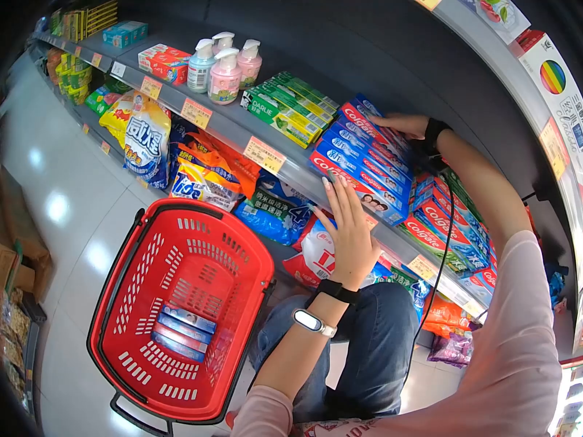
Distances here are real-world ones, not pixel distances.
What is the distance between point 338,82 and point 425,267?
0.501 m

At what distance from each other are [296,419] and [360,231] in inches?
13.51

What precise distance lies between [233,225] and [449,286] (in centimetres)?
49.5

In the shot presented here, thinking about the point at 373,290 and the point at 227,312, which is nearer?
the point at 373,290

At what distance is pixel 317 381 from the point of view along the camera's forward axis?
0.308 m

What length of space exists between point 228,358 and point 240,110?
46.3cm

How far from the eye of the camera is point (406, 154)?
39.0 cm

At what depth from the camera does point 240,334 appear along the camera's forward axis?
0.393m

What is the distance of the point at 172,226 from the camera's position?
48.5 cm

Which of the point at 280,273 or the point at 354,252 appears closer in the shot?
the point at 354,252

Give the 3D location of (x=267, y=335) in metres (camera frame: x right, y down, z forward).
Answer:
(-0.045, 0.203, 0.353)

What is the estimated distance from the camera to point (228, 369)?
13.95 inches

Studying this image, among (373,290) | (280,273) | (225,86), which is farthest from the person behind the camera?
(280,273)

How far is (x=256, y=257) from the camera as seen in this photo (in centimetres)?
46.5

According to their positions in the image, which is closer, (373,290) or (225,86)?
(225,86)

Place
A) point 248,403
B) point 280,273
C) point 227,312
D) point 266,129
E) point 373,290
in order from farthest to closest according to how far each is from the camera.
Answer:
point 280,273 → point 227,312 → point 373,290 → point 266,129 → point 248,403

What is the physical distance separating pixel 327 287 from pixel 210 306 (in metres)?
0.510

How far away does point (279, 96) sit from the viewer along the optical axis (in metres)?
0.343

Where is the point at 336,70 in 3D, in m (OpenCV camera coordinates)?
(0.112, -0.403, 0.500)

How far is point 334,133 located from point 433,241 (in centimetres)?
25.8

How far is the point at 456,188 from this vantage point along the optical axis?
0.337 metres

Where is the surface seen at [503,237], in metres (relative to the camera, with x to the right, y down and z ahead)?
(0.249, 0.020, 0.175)

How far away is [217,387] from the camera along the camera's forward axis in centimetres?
33.3
